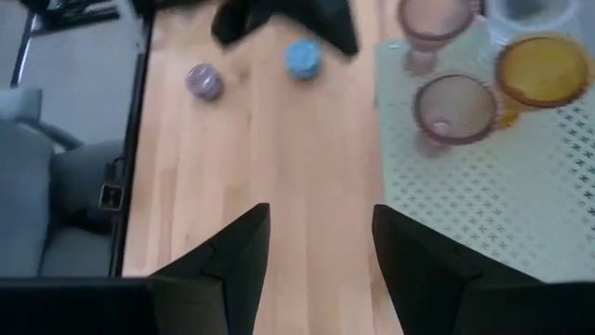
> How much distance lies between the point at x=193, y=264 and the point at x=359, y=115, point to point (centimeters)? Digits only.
46.8
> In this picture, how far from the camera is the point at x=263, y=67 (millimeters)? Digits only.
565
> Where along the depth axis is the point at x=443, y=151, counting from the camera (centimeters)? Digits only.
32.6
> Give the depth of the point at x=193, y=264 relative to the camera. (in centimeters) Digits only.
6.3
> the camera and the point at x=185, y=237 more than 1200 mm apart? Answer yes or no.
No
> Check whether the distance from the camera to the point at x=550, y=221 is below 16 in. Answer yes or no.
Yes
